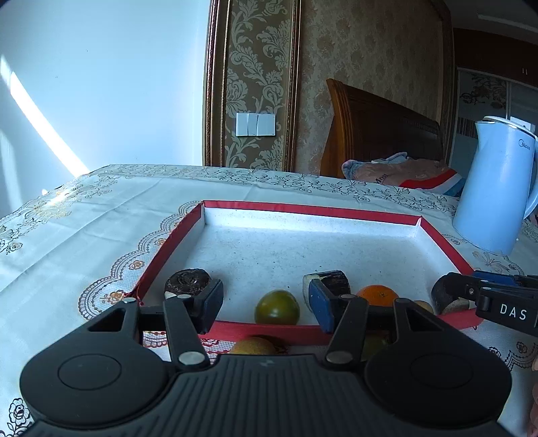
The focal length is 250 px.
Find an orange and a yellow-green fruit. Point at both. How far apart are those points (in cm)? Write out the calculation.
Orange: pixel (378, 294), depth ≈ 17.7 cm
Yellow-green fruit: pixel (277, 307), depth ≈ 17.5 cm
Gap across the image ≈ 7.9 cm
Depth gap = 17.7 − 17.5 = 0.2 cm
Distance = √(gap across the image² + depth gap²) = √(7.9² + 0.2²) = 7.9 cm
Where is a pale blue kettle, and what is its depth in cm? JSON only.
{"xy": [481, 207], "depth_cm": 31.6}
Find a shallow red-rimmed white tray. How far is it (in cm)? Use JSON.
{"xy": [260, 248], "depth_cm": 29.2}
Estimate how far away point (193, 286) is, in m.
0.19
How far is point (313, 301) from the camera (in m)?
0.12
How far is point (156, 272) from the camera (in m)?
0.20
